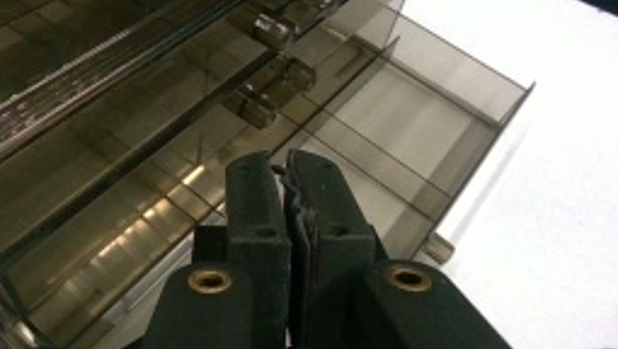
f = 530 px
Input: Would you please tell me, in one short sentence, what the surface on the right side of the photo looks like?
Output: It is a plain, bright white surface.
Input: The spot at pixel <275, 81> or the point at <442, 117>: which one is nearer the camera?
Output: spot at pixel <275, 81>
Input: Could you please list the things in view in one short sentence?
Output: In view are a dark two-jawed gripper with brass-coloured fittings, a transparent smoky plastic drawer unit and a white surface.
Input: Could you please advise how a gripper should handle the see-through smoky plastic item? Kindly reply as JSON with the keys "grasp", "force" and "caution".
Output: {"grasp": "close the jaws on a protruding handle or a thin edge", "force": "gentle", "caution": "move slowly and pull straight, as rigid clear plastic may scratch or crack"}
